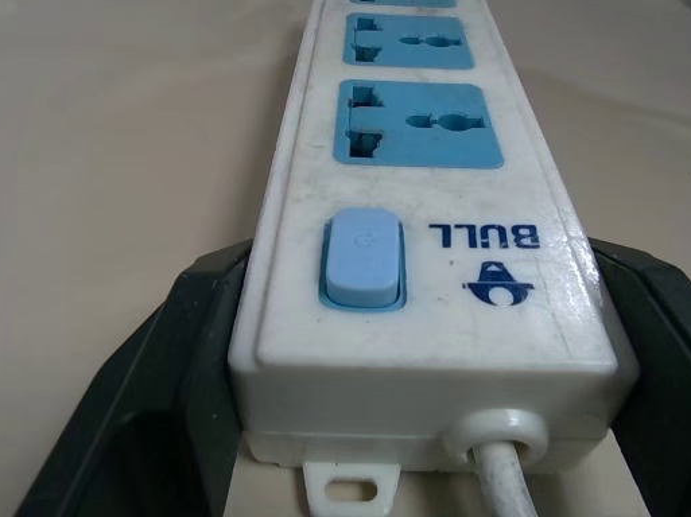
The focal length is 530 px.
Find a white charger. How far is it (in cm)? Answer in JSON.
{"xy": [430, 323], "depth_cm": 7.5}
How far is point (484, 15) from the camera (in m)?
0.17
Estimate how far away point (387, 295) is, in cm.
7.6
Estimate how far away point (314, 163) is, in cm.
10.0
